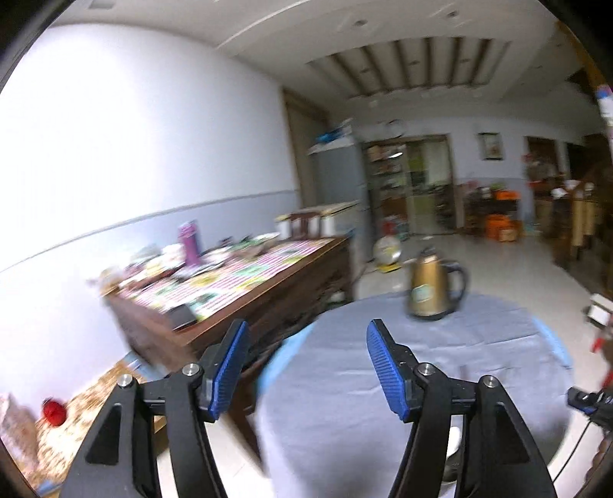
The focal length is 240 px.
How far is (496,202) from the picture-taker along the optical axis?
9.487 ft

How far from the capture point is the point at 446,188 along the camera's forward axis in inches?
157.72

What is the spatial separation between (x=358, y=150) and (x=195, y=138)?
2.180m

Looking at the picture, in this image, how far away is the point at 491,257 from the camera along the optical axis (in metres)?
2.501

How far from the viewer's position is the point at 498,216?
3074 mm

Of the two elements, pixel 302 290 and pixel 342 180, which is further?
pixel 342 180

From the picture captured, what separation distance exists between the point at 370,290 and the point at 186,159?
205.0cm

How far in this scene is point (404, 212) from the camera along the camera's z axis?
4.398 m

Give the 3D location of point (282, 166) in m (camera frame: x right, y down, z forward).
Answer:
(-0.257, -1.079, 2.461)

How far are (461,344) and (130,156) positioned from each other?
1.793 metres

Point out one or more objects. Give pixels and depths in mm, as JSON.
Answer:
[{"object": "gold kettle", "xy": [431, 288], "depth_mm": 658}, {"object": "long wooden table", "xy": [236, 287], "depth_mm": 677}, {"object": "round table", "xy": [345, 389], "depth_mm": 475}]

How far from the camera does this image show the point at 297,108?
9.067 feet

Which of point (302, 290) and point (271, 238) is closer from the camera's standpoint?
point (302, 290)

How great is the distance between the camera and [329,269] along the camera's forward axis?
101.1cm

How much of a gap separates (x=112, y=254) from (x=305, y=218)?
132.9cm

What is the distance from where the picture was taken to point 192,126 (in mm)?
1400

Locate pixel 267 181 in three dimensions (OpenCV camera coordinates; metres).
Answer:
(-0.386, -0.816, 2.227)

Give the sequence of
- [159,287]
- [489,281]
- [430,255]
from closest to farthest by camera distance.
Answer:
1. [430,255]
2. [159,287]
3. [489,281]
